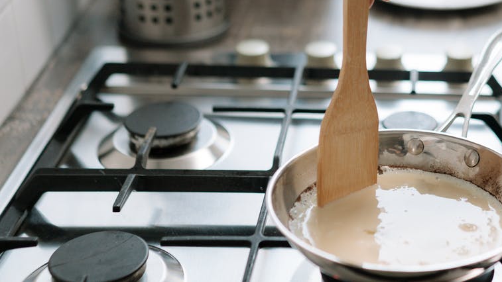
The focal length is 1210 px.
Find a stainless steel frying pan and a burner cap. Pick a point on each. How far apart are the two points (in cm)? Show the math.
Stainless steel frying pan: at (431, 161), depth ≈ 101.1 cm
Burner cap: at (99, 258), depth ≈ 92.1 cm
Offset across the image ≈ 26.5 cm
Depth offset = 101.1 - 92.1 = 9.0 cm
Total distance = √(offset across the image² + depth offset²) = √(26.5² + 9.0²) = 28.0 cm
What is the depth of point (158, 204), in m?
1.045
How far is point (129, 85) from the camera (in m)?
1.252
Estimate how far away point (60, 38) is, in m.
1.333
